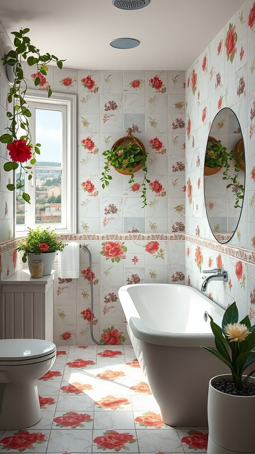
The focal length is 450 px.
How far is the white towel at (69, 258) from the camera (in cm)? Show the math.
Endpoints: (69, 242), (69, 278)
Physical size ~ 33.3 cm
Apparent size = 278 - 242 = 36 px
Distance from the camera = focal length * physical size / apparent size = 450 * 33.3 / 36 = 416.2 cm
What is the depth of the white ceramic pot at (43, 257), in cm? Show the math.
Endpoints: (27, 262), (54, 262)
Physical size ~ 21.0 cm
Apparent size = 54 - 27 = 27 px
Distance from the camera = focal length * physical size / apparent size = 450 * 21.0 / 27 = 350.0 cm
